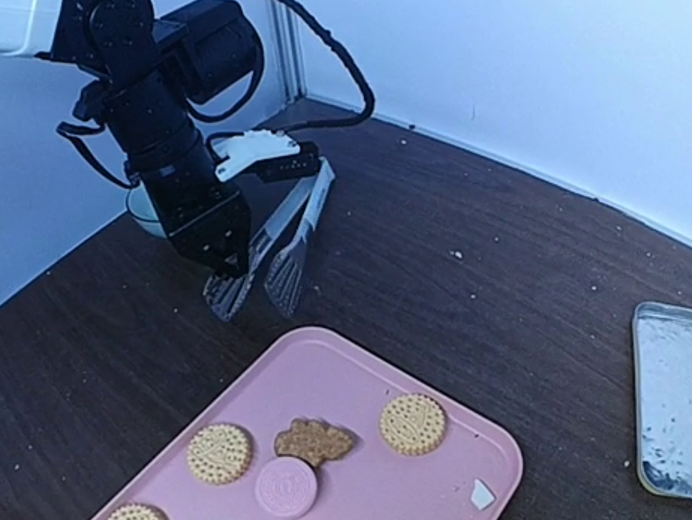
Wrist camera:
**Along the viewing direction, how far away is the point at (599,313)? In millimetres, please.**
426

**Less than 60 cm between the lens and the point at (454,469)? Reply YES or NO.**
YES

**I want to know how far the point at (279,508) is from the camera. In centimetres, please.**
31.4

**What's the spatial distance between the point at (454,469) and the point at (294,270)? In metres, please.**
0.233

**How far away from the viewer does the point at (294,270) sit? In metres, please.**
0.473

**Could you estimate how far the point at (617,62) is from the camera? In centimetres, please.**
45.8

